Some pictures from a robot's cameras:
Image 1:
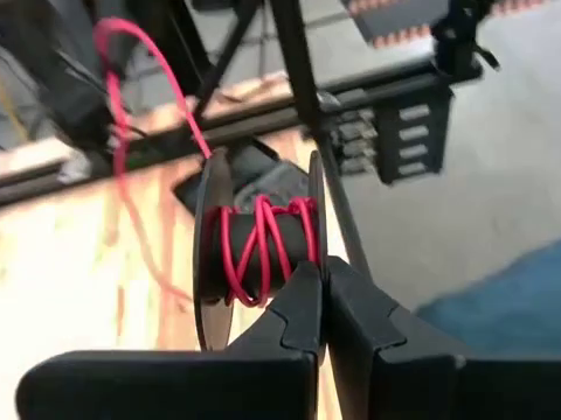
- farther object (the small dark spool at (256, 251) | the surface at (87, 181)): The surface at (87, 181).
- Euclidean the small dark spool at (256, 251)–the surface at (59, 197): 0.670 meters.
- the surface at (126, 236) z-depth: 0.572 meters.
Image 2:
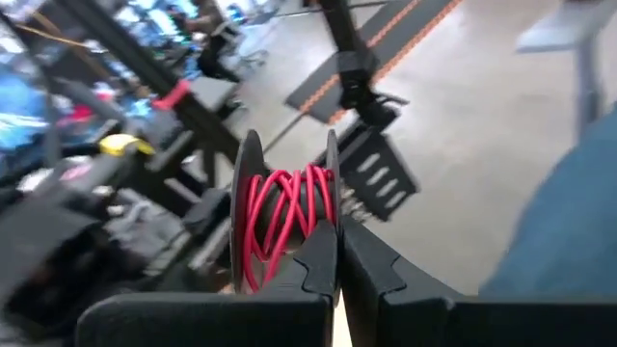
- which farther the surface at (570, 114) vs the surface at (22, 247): The surface at (570, 114).
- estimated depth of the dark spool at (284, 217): 0.130 meters.
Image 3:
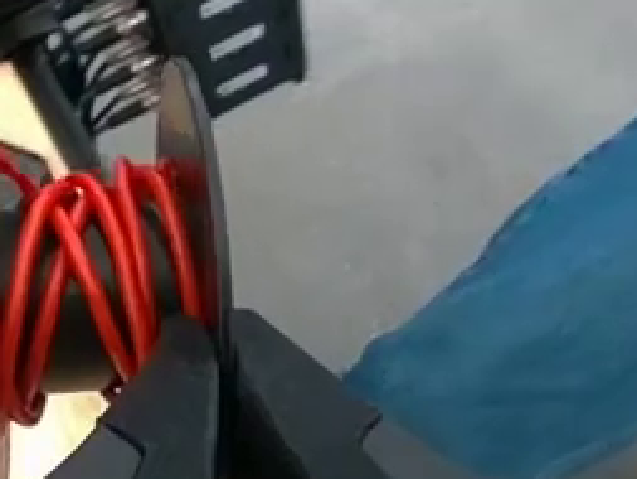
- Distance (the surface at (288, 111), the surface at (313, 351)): 0.472 meters.
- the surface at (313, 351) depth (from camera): 1.202 meters.
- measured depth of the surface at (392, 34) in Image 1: 2.180 meters.
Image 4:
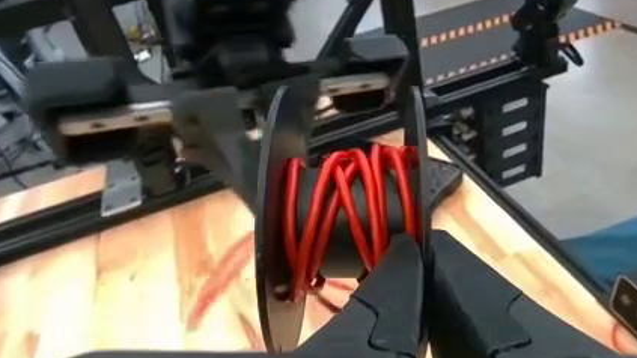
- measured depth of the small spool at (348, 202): 0.119 meters.
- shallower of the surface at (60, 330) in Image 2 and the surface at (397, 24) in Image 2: The surface at (60, 330) in Image 2.
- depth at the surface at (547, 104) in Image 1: 1.581 meters.
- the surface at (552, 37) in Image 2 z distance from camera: 0.529 meters.
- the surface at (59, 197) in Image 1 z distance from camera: 0.672 meters.
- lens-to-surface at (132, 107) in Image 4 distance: 0.237 meters.
